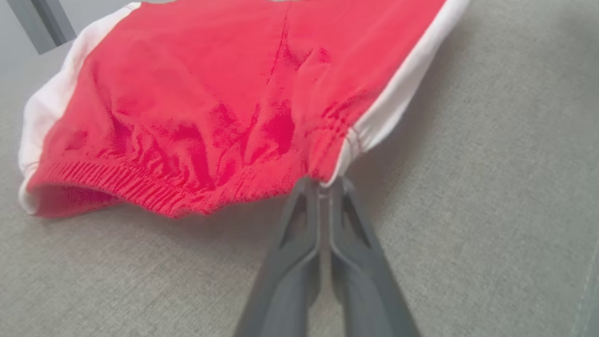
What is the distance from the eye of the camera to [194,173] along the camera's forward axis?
8.38 inches

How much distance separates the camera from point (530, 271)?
186 millimetres

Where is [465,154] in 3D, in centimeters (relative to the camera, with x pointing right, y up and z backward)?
(10.8, 0.9, -24.6)

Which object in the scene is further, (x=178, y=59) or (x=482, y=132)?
(x=178, y=59)

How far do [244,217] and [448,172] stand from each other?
125 millimetres

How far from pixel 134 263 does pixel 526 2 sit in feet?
1.433

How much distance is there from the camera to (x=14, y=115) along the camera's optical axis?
299mm

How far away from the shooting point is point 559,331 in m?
0.164

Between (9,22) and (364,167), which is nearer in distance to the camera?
(364,167)

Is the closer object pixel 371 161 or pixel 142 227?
pixel 142 227

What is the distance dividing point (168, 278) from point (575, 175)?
0.778 ft

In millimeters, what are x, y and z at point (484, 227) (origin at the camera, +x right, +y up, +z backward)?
(101, -33, -208)

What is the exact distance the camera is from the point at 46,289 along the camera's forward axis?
0.190 metres

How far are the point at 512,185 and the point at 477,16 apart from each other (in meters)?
0.225

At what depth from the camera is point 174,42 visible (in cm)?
31.9

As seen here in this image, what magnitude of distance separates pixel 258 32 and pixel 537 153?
0.735 feet

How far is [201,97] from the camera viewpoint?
0.841 feet

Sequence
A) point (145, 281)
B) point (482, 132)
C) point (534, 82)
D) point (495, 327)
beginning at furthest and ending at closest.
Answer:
point (534, 82) → point (482, 132) → point (145, 281) → point (495, 327)

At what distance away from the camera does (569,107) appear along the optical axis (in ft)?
0.894

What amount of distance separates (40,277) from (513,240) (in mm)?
237

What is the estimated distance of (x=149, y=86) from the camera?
0.273 m

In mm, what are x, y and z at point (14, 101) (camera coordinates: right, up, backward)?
(-222, 53, -317)

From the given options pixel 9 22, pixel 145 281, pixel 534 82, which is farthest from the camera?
pixel 9 22
